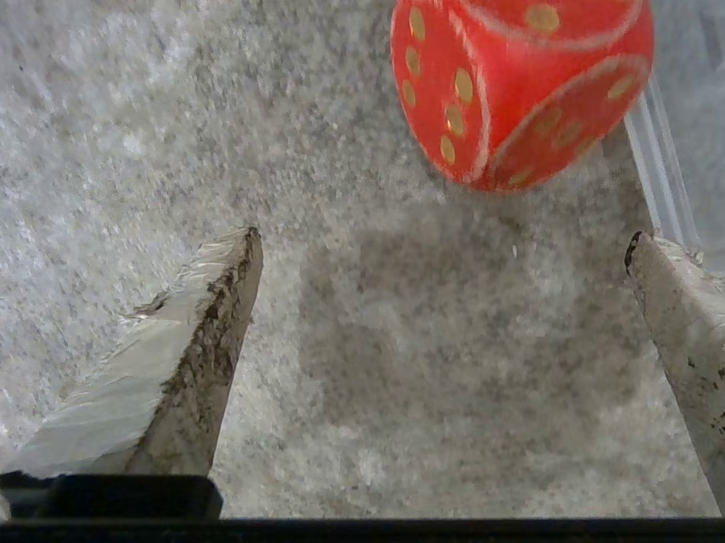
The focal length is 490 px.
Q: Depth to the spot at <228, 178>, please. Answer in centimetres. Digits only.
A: 22.2
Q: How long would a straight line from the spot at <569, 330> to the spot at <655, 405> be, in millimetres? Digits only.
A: 41
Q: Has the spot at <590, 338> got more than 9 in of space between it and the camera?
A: Nope
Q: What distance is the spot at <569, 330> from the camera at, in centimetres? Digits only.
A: 17.4
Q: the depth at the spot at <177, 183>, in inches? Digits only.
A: 9.3
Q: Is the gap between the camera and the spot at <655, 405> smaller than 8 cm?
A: Nope
